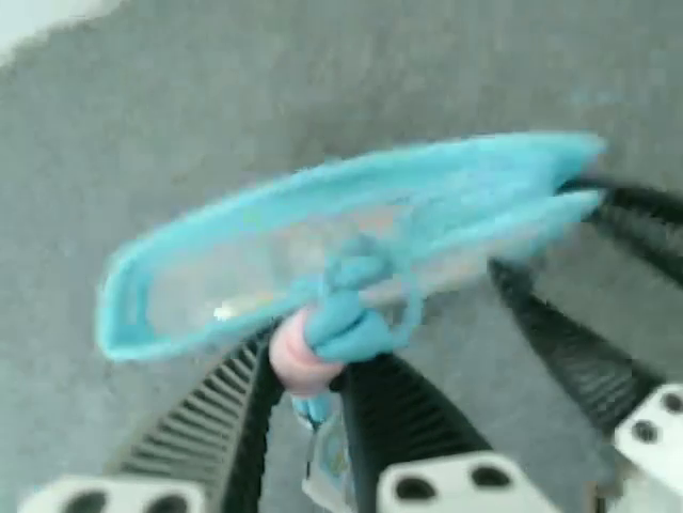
The spot at pixel column 144, row 109 lies at roughly 11.1 inches from the camera.
The depth of the pink bead at column 289, row 358 is 4.1 inches.
For the spot at pixel column 661, row 447 versus the spot at pixel column 151, row 146, closer to the camera is the spot at pixel column 661, row 447.
In camera coordinates, the spot at pixel column 508, row 81 has a depth of 11.2 inches.
In camera coordinates, the spot at pixel column 614, row 118 has a depth of 11.2 inches.
From the viewpoint of this photo, the spot at pixel column 24, row 235 is 11.1 inches away.
Measured point to point, the pink bead at column 289, row 358 and the spot at pixel column 508, row 81 are 9.6 inches apart.
